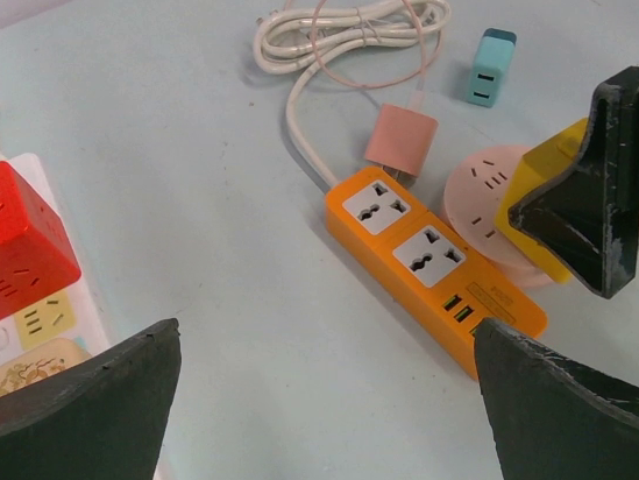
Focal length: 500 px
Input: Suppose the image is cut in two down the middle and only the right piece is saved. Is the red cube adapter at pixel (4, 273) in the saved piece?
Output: no
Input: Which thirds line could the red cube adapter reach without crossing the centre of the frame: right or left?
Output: left
